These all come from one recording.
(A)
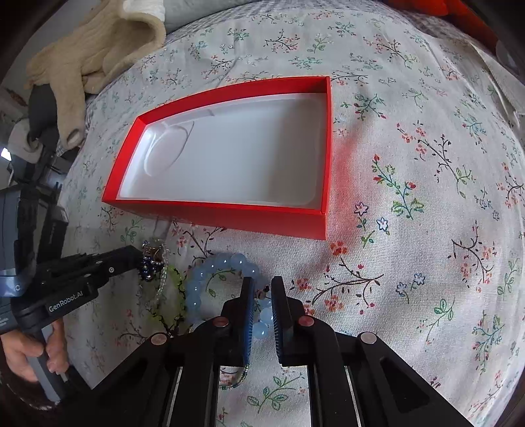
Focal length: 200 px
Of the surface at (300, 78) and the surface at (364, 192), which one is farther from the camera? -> surface at (364, 192)
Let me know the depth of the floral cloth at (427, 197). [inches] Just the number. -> 4.3
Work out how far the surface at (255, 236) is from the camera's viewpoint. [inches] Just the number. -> 5.6
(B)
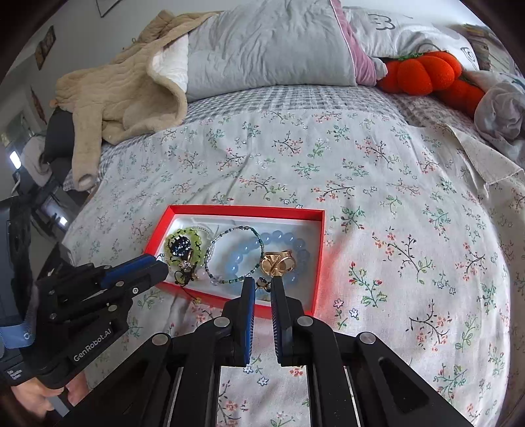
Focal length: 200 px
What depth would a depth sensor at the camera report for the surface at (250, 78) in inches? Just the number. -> 20.3
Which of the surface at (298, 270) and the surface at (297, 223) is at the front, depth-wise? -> surface at (298, 270)
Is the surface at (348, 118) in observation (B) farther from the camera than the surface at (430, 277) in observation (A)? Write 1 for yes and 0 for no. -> 1
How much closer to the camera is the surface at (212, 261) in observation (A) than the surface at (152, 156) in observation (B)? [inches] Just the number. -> 12.1
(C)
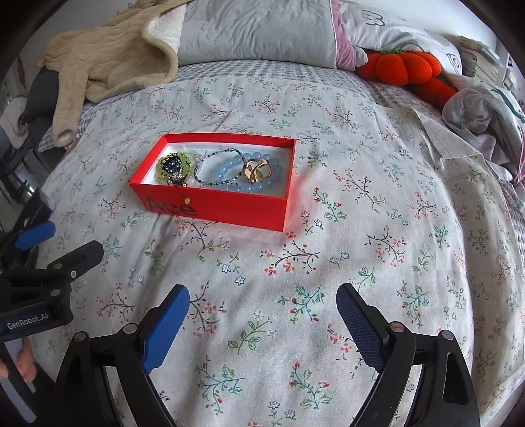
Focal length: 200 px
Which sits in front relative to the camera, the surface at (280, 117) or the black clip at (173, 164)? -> black clip at (173, 164)
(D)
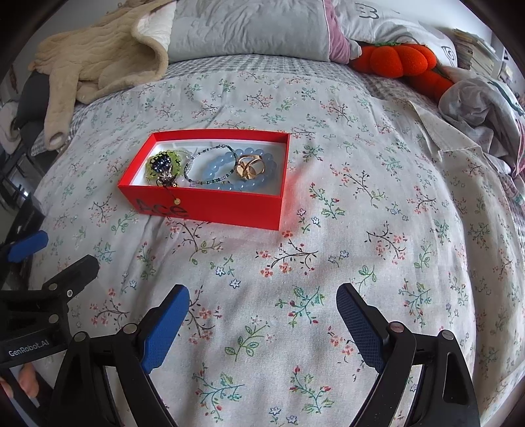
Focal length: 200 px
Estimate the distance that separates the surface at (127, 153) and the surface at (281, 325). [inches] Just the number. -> 14.5
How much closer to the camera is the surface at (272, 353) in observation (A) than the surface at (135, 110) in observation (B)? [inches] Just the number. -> 19.4
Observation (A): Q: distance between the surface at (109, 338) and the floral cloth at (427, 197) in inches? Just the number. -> 13.6
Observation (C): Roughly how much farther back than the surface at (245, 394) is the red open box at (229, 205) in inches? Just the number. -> 2.5
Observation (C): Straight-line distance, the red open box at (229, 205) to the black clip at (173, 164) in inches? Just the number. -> 3.7
